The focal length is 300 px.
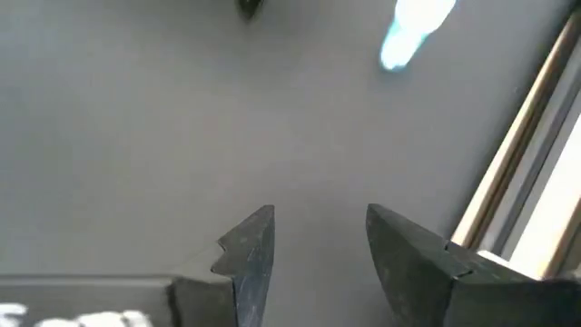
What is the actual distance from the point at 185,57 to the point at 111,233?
14.6 centimetres

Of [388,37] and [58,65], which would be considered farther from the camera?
[58,65]

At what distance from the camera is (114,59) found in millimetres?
234

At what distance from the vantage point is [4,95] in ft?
0.774

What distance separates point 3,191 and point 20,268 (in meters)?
0.062

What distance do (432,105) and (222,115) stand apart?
0.155 meters

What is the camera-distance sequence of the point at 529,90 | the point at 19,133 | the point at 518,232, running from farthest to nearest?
the point at 19,133, the point at 529,90, the point at 518,232

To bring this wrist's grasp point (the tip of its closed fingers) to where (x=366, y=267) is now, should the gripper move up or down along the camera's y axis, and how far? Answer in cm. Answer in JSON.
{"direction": "down", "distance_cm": 5.2}

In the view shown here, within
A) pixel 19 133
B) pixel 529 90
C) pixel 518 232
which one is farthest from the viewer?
pixel 19 133

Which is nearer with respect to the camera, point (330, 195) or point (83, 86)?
point (330, 195)

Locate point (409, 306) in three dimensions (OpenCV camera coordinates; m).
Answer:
(0.030, 0.036, 0.075)

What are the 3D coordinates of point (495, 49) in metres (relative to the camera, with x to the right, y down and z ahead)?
(0.149, -0.085, 0.213)

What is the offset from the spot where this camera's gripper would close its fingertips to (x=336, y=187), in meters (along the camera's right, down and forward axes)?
(0.021, -0.003, 0.102)

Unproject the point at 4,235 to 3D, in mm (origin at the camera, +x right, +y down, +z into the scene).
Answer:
(-221, 54, 224)

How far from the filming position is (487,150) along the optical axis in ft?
0.674

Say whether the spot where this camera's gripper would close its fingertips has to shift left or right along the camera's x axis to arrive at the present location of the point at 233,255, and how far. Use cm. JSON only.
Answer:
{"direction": "left", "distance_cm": 2.4}

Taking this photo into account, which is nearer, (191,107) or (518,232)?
(518,232)

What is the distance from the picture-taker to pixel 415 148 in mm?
210

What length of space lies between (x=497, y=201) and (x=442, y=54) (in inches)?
4.36

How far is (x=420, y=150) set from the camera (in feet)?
0.687

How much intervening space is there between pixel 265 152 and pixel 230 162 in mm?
27

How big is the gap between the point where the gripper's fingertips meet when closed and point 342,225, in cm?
10.5

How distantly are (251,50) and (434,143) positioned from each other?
0.153m

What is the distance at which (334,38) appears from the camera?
22.3 centimetres

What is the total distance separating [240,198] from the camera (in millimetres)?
216

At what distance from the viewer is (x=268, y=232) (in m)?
0.087

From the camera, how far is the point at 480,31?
0.215 meters
